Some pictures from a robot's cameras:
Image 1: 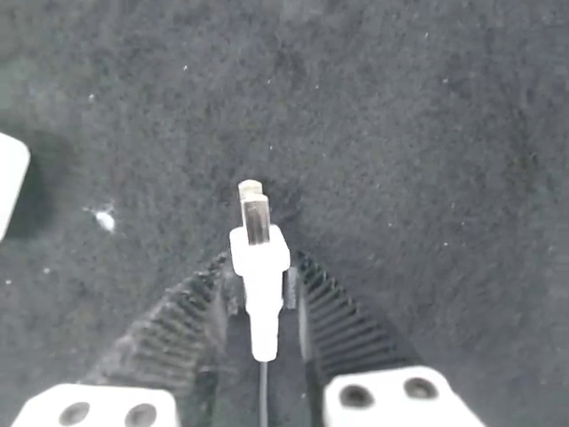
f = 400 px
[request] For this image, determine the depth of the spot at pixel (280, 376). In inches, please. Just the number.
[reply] 5.1
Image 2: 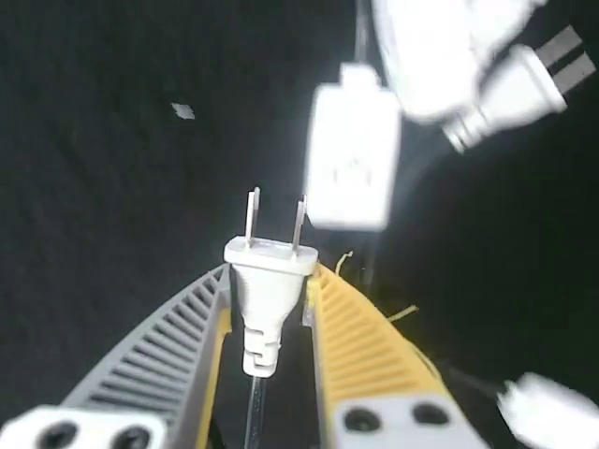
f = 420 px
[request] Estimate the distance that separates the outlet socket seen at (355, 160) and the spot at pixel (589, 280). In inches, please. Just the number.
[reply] 4.6
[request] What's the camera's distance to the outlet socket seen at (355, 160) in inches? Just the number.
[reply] 5.8
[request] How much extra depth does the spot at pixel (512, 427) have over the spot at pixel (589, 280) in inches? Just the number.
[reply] 1.5
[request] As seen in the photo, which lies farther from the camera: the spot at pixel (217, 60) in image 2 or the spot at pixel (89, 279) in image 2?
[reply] spot at pixel (89, 279) in image 2
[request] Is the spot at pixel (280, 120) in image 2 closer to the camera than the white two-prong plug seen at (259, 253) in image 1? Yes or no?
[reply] no
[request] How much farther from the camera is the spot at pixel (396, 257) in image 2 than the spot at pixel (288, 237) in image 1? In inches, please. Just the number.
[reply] 2.0
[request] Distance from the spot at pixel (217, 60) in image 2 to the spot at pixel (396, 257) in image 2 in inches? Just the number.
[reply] 3.9
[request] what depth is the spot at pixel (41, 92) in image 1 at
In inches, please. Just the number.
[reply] 4.1
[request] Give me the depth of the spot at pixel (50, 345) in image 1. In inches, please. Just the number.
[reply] 4.7
